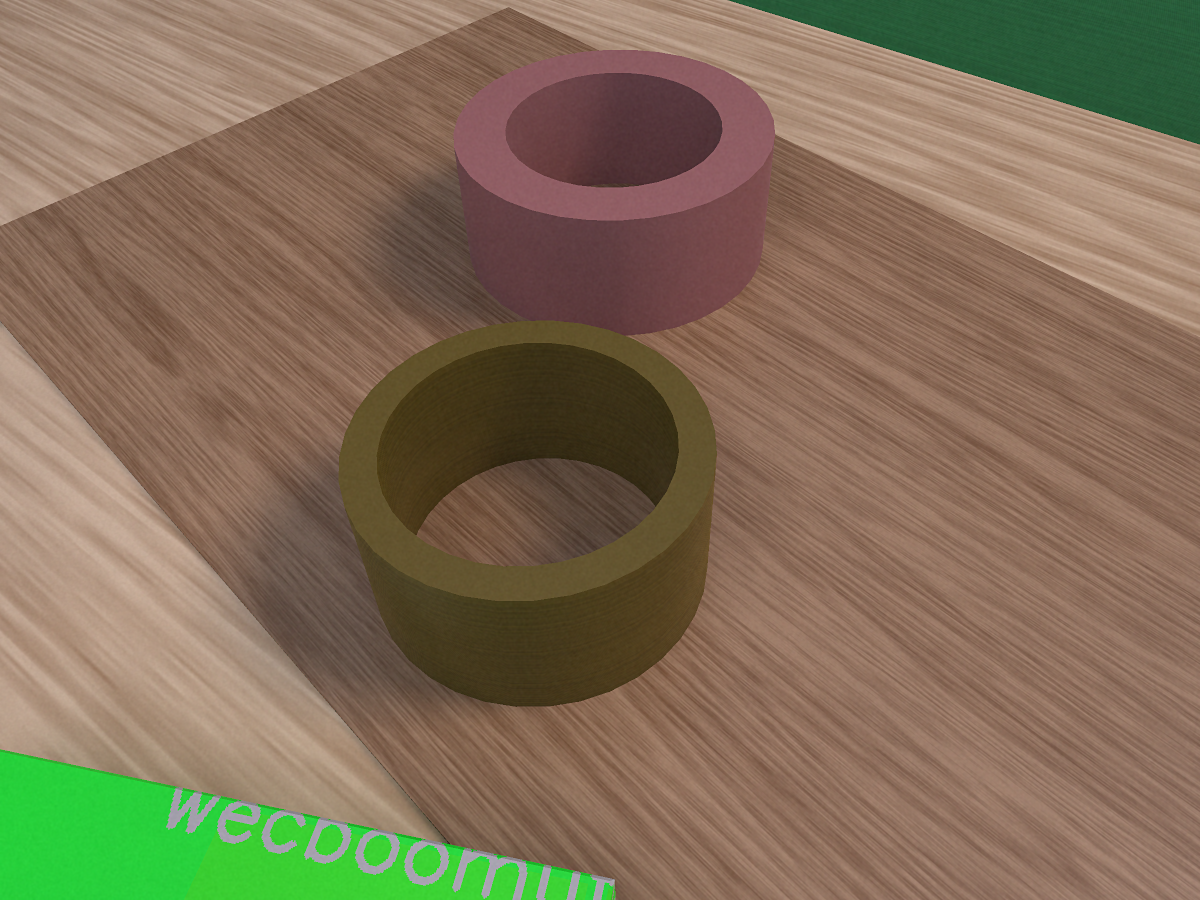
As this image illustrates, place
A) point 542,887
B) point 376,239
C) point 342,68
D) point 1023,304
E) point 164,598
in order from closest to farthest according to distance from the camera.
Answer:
point 542,887, point 164,598, point 1023,304, point 376,239, point 342,68

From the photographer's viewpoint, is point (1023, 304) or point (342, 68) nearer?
point (1023, 304)

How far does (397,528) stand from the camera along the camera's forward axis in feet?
0.792

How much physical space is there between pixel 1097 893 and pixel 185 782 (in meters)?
0.215

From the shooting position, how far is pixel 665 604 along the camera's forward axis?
0.829 feet

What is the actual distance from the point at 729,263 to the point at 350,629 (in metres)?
0.176

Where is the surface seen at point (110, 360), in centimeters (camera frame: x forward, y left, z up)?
(35.6, 17.0, 3.1)

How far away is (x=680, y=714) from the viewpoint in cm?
26.0

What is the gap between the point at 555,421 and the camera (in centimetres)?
30.7

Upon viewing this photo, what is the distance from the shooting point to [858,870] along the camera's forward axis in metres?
0.233

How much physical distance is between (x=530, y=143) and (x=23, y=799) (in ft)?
0.894

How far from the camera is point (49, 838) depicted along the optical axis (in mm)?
212

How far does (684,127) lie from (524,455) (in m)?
0.154

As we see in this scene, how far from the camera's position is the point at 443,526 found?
11.92 inches

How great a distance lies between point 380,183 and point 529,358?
6.92 inches

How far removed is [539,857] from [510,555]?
0.087 meters

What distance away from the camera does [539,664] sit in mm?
247

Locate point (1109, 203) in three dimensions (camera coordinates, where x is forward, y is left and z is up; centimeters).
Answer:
(40.4, -20.1, 9.7)

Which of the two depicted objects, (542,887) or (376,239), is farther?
(376,239)

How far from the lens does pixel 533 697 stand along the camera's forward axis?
0.259 m

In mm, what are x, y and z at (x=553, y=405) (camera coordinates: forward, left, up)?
(302, 14, 13)

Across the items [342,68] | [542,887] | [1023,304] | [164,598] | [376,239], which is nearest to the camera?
[542,887]
